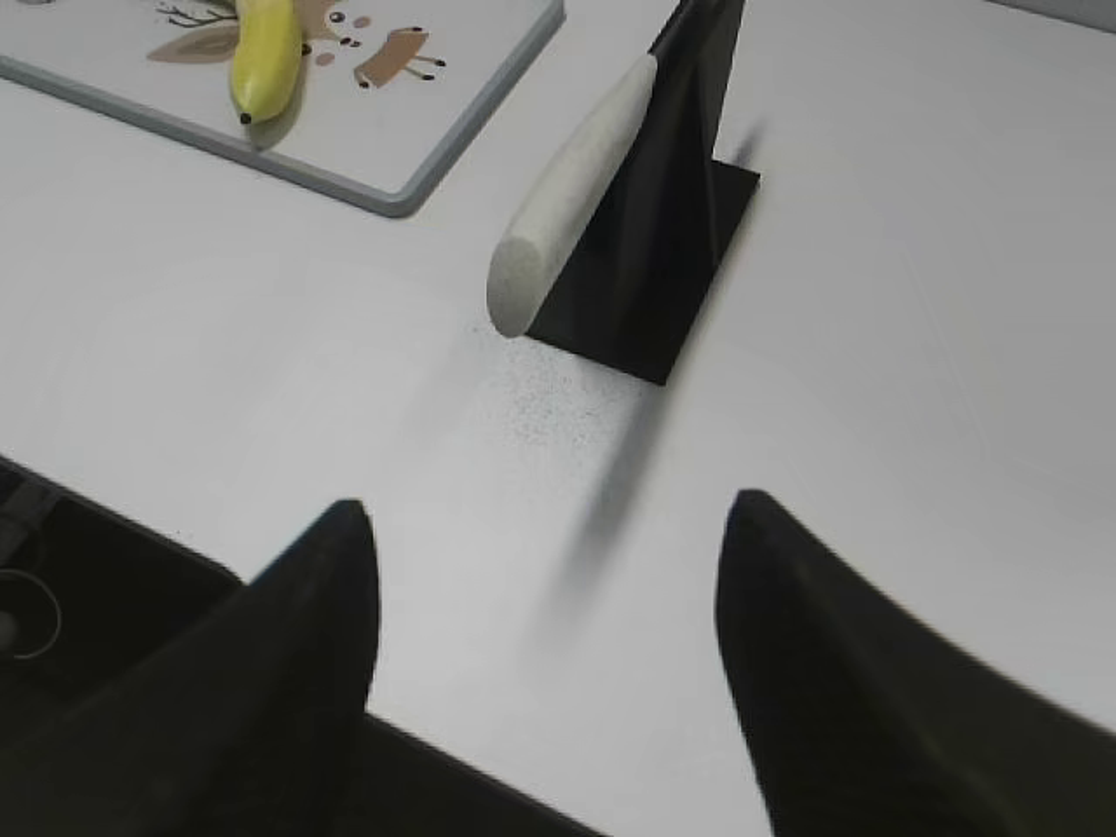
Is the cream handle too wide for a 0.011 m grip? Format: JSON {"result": true}
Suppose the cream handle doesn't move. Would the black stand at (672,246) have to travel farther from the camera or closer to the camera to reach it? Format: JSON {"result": "closer"}
